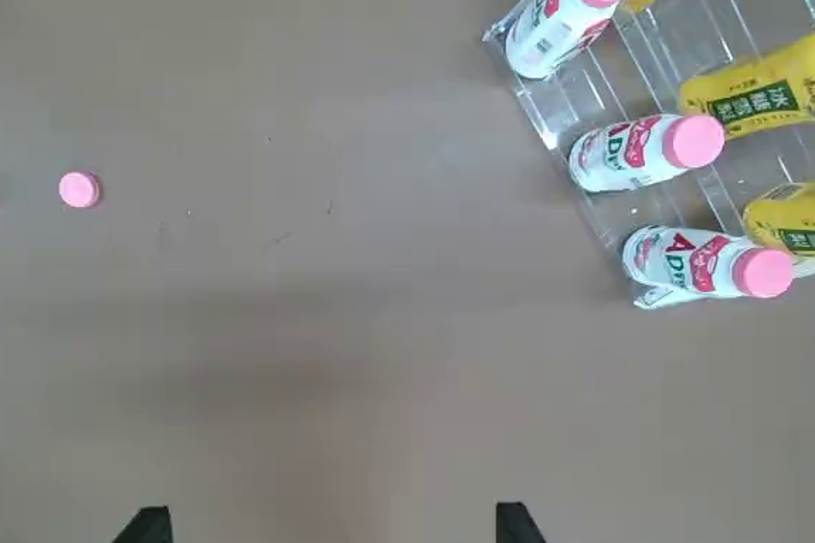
1. Along the hand's own axes, what displacement gets it to the pink cap seen at <693, 139>?
(1) left: 10.0 in, down: 6.2 in, forward: 11.0 in
(2) right: 10.0 in, down: 6.2 in, forward: 11.0 in
(3) right: 10.0 in, up: 6.2 in, forward: 11.0 in
(4) left: 10.0 in, up: 6.2 in, forward: 11.0 in
3
